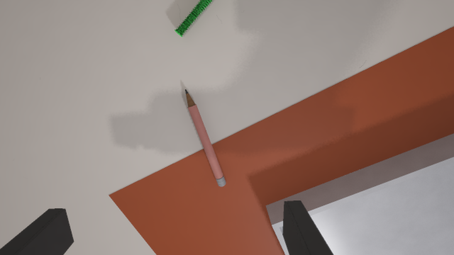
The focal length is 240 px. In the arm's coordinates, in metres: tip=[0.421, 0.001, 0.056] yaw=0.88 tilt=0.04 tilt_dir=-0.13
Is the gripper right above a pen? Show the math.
Pen: at (205, 140)
Going straight down, the gripper lands at: (195, 140)
Gap right in the picture ≈ 0.009 m
Gap up in the picture ≈ 0.003 m
Picture right, in the arm's axes = (cos(yaw), sin(yaw)) = (cos(0.88), sin(0.88)) = (0.637, 0.771)
Picture up, in the arm's axes = (-sin(yaw), cos(yaw)) = (-0.771, 0.637)
Move = gap right * picture right + gap up * picture up = 0.009 * (0.637, 0.771) + 0.003 * (-0.771, 0.637) = (0.003, 0.009) m
Target = tip + move = (0.421, 0.001) + (0.003, 0.009) = (0.424, 0.010) m
Length of the move = sqrt(0.003^2 + 0.009^2) = 0.009 m
Lined up (within 0.02 m)? 0.009 < 0.02, so yes
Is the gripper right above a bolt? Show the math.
Bolt: at (192, 16)
Going straight down, the gripper lands at: (195, 140)
Gap right in the picture ≈ 0.006 m
Gap up in the picture ≈ 0.105 m
Picture right, in the arm's axes = (cos(yaw), sin(yaw)) = (cos(0.88), sin(0.88)) = (0.637, 0.771)
Picture up, in the arm's axes = (-sin(yaw), cos(yaw)) = (-0.771, 0.637)
Move = gap right * picture right + gap up * picture up = 0.006 * (0.637, 0.771) + 0.105 * (-0.771, 0.637) = (-0.077, 0.072) m
Target = tip + move = (0.421, 0.001) + (-0.077, 0.072) = (0.344, 0.073) m
Length of the move = sqrt((-0.077)^2 + 0.072^2) = 0.105 m
Lined up (within 0.02 m)? 0.105 >= 0.02, so no
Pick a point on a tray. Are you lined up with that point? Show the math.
Tray: at (387, 211)
Going straight down, the gripper lands at: (195, 140)
Gap right in the picture ≈ 0.198 m
Gap up in the picture ≈ -0.089 m
Picture right, in the arm's axes = (cos(yaw), sin(yaw)) = (cos(0.88), sin(0.88)) = (0.637, 0.771)
Picture up, in the arm's axes = (-sin(yaw), cos(yaw)) = (-0.771, 0.637)
Move = gap right * picture right + gap up * picture up = 0.198 * (0.637, 0.771) + (-0.089) * (-0.771, 0.637) = (0.195, 0.096) m
Target = tip + move = (0.421, 0.001) + (0.195, 0.096) = (0.616, 0.097) m
Length of the move = sqrt(0.195^2 + 0.096^2) = 0.217 m
Lined up (within 0.02 m)? 0.217 >= 0.02, so no
